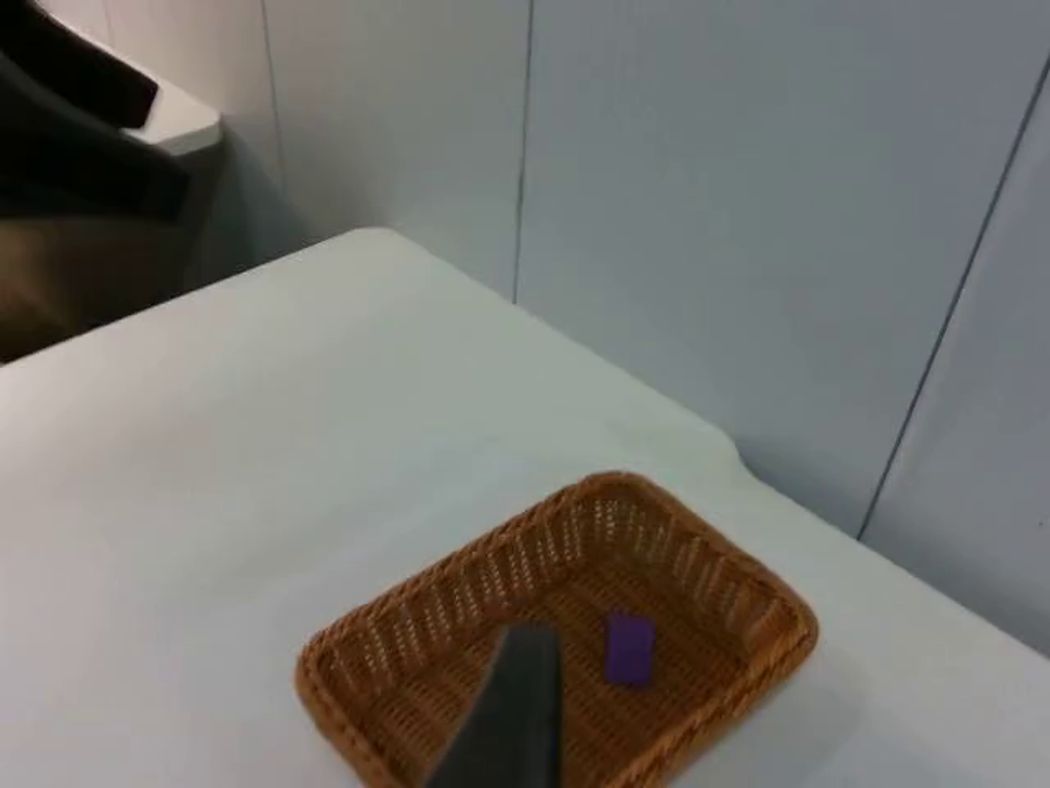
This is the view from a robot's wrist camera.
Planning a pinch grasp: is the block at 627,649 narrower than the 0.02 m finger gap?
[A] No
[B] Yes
A
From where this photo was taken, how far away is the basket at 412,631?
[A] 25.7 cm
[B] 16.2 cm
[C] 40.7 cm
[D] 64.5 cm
D
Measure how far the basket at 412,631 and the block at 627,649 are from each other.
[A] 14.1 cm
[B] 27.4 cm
A
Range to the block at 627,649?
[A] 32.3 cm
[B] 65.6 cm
B
